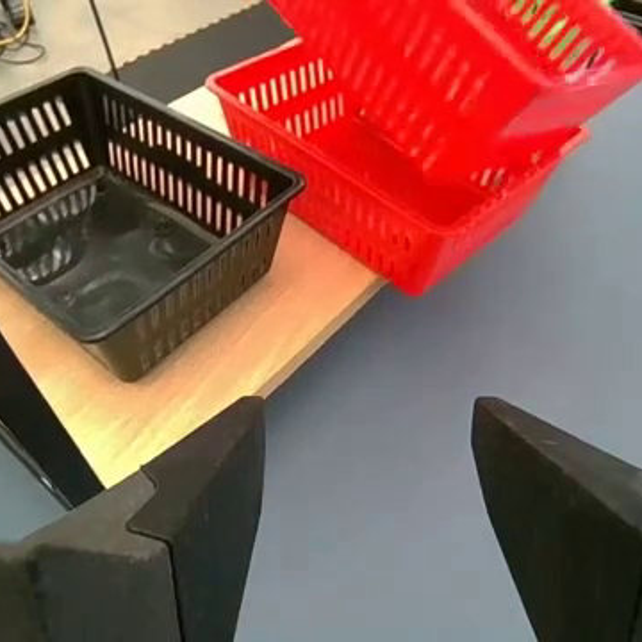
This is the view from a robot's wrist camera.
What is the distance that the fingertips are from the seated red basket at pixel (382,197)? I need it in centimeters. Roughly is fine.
~16 cm
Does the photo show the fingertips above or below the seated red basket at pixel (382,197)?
below
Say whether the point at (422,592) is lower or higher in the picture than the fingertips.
lower
